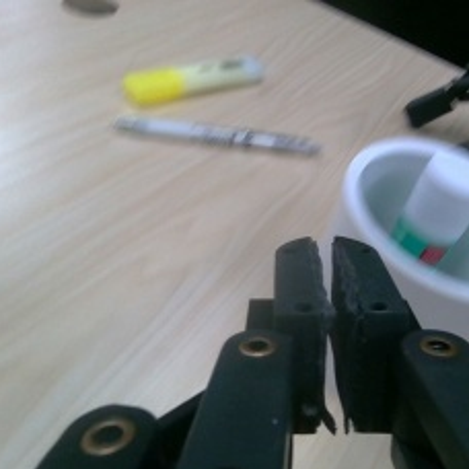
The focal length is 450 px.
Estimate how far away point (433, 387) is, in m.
0.06
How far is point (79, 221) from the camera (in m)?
0.25
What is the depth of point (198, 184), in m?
0.29
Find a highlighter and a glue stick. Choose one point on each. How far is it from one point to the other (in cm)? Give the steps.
Highlighter: pixel (153, 87), depth ≈ 32.5 cm
Glue stick: pixel (453, 186), depth ≈ 16.4 cm
Gap across the image ≈ 18.2 cm
Depth gap = 32.5 - 16.4 = 16.1 cm
Distance = √(gap across the image² + depth gap²) = √(18.2² + 16.1²) = 24.3 cm
